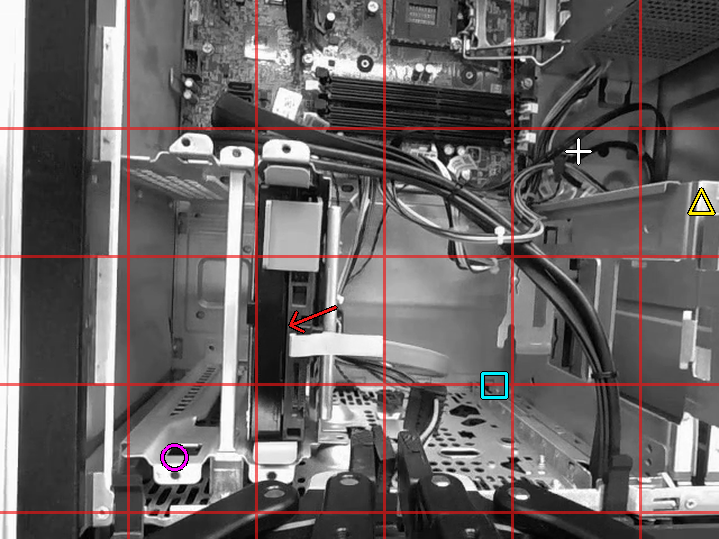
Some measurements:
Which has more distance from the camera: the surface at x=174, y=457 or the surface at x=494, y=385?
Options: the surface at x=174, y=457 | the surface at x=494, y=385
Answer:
the surface at x=494, y=385
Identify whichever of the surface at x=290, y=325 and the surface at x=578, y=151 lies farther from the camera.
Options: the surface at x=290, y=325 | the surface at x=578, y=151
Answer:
the surface at x=578, y=151
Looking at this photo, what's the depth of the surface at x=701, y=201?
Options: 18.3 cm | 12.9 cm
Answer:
18.3 cm
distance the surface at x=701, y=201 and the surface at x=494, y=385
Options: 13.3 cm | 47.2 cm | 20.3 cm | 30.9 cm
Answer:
20.3 cm
